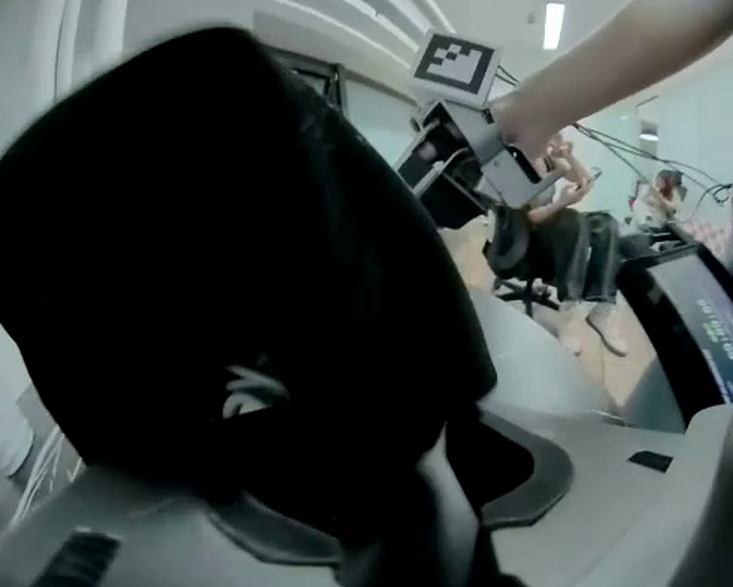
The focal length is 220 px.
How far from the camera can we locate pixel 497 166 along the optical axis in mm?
151

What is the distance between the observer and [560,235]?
0.670m

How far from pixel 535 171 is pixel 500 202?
4.1 centimetres

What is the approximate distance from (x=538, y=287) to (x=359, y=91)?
2.060 metres

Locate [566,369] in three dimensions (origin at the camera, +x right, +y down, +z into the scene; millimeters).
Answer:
(160, 63, 139)

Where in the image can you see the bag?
(200, 253)

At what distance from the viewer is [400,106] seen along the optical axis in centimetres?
210.1

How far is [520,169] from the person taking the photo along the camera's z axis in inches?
5.78

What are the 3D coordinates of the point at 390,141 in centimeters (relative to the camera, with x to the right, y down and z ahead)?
(23.2, -160.0, 208.7)

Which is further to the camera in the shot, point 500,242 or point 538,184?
point 500,242

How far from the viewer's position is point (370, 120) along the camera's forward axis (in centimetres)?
178.1

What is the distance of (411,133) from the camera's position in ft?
7.817

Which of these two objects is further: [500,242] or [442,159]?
[500,242]

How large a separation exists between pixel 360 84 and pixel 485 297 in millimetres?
2256

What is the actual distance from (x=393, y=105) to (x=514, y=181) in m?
2.660

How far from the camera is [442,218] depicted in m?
0.221

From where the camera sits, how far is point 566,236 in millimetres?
646
